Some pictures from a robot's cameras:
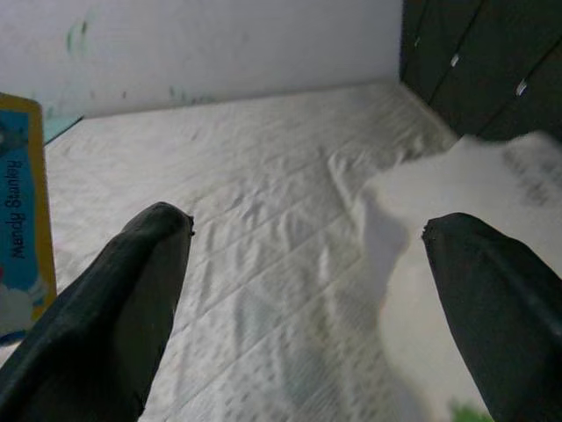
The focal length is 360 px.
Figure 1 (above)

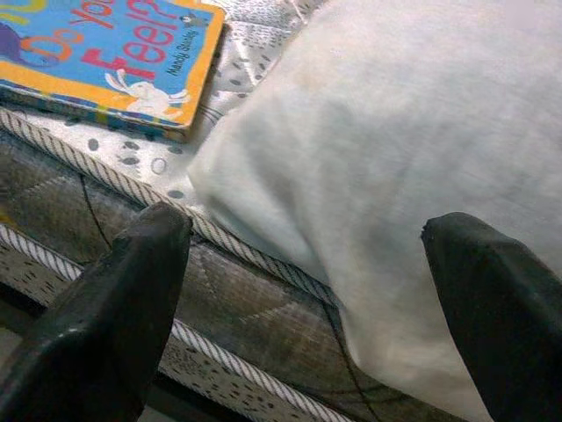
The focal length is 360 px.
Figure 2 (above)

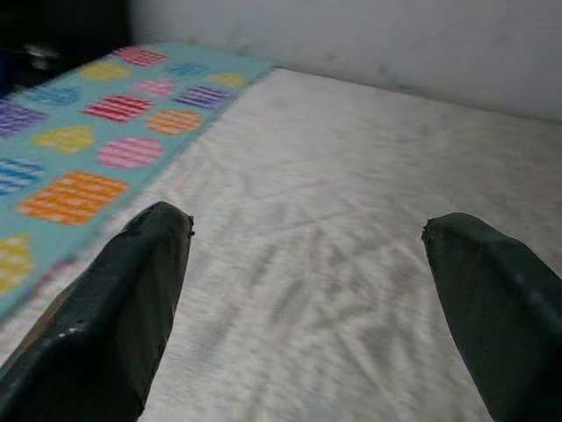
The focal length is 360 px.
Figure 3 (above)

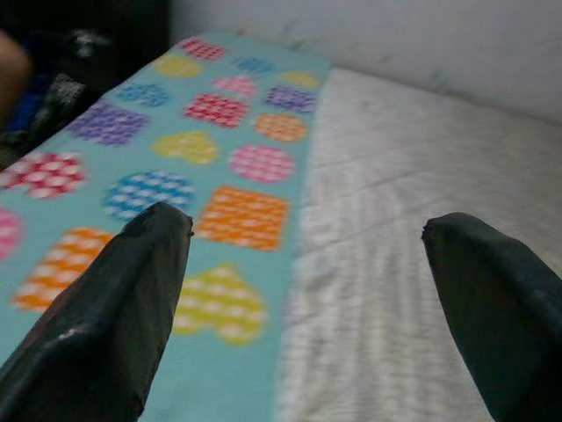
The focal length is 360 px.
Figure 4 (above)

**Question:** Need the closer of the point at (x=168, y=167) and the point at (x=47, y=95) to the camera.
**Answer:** The point at (x=168, y=167)

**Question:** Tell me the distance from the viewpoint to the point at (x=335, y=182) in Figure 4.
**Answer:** 0.726 m

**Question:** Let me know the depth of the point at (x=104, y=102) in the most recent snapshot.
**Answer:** 0.780 m

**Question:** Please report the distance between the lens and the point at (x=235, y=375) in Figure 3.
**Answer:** 0.407 m

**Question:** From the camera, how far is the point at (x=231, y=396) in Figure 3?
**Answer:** 0.389 m

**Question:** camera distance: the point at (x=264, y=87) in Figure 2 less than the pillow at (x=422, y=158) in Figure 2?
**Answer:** No

